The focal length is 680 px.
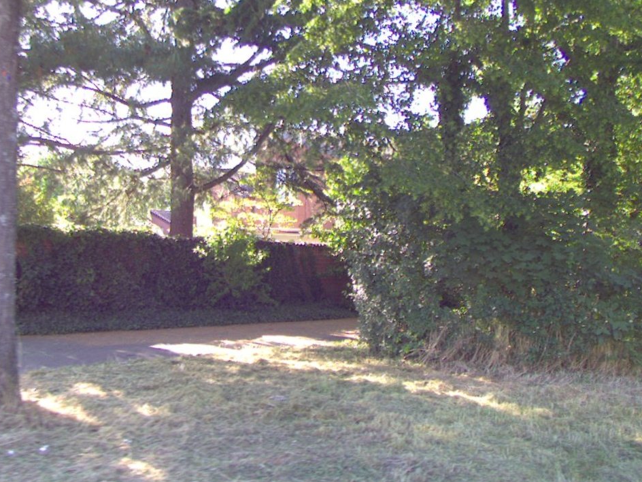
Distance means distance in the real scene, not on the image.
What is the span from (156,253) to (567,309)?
34.5 ft

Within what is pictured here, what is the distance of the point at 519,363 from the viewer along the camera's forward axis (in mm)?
9292

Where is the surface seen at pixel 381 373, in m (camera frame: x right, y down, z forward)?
(0.71, 1.55, 8.34)

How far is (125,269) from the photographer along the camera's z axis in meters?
15.4

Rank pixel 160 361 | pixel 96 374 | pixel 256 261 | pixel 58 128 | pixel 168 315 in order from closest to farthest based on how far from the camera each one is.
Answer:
pixel 96 374 < pixel 160 361 < pixel 58 128 < pixel 168 315 < pixel 256 261

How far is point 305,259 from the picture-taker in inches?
827

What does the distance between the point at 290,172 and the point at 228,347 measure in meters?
9.54

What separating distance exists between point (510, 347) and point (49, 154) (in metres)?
7.56

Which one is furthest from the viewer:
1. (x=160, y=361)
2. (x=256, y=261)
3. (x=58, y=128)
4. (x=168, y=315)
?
(x=256, y=261)

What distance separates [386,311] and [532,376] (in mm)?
2440

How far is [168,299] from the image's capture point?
650 inches

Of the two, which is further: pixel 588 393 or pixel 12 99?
pixel 588 393

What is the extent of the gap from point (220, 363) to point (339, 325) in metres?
7.53

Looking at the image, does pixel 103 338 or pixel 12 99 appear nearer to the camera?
pixel 12 99

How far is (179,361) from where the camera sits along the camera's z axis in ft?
29.7

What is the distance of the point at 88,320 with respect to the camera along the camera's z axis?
43.2 ft

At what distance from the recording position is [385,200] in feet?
32.8

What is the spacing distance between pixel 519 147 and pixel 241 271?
911 centimetres

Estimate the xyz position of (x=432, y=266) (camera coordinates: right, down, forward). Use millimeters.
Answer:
(1485, 343, 9522)

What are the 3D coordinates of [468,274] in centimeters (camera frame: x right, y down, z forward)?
(188, 43, 919)

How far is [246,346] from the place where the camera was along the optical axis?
427 inches

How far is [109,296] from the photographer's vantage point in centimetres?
1504

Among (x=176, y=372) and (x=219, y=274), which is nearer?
(x=176, y=372)
